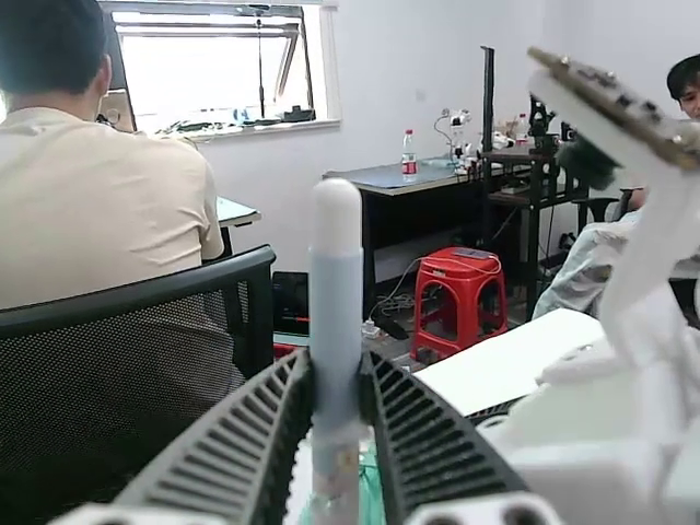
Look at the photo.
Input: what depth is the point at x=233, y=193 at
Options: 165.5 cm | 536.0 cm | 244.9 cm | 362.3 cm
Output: 244.9 cm
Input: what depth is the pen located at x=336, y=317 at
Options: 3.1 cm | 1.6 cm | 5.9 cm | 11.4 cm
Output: 11.4 cm
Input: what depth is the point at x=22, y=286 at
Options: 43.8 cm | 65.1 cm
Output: 65.1 cm
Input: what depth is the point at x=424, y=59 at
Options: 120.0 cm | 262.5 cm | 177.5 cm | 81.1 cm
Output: 262.5 cm
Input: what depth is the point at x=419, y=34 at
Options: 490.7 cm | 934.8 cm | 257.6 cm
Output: 257.6 cm
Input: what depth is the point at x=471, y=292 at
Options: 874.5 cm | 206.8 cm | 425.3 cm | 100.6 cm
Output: 206.8 cm
